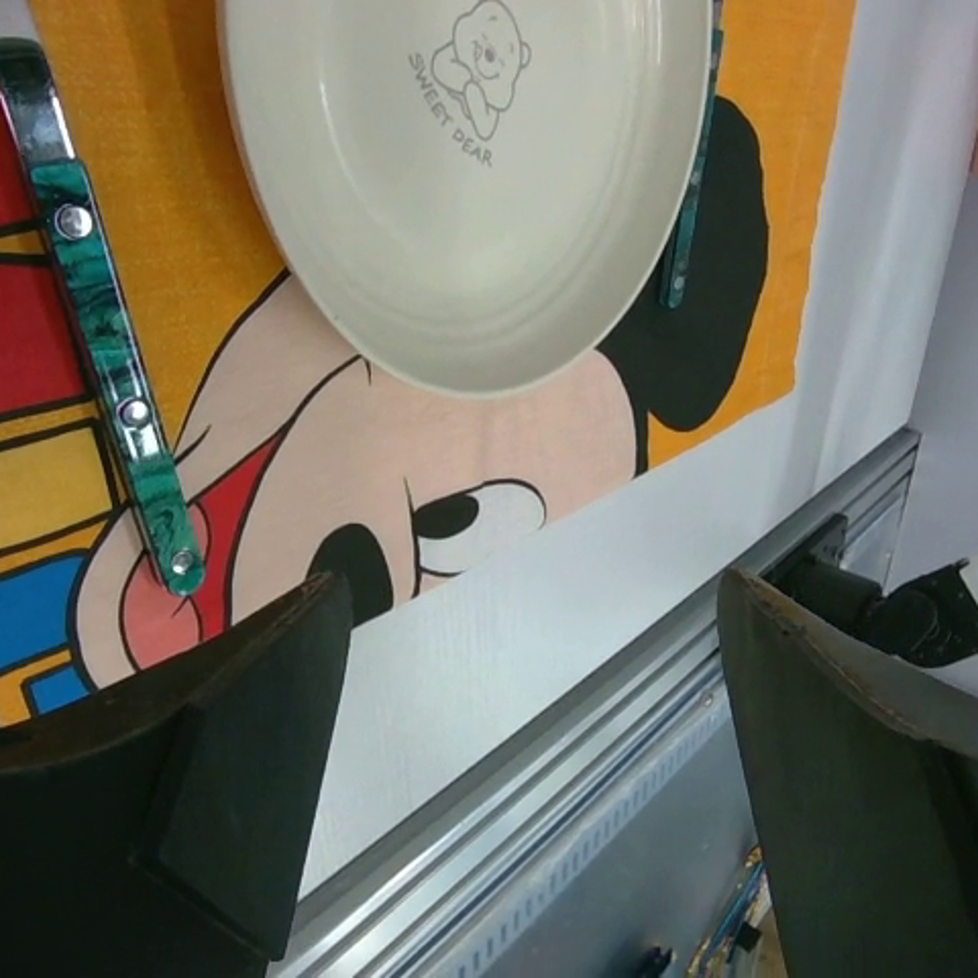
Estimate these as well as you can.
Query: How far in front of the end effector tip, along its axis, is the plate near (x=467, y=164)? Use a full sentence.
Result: Measured along the approach axis, the fingertips are short of the plate near (x=467, y=164) by 0.162 meters.
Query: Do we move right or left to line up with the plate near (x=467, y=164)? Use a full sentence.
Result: With the gripper as reference, the plate near (x=467, y=164) sits to the left.
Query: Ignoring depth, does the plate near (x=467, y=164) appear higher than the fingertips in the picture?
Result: Yes.
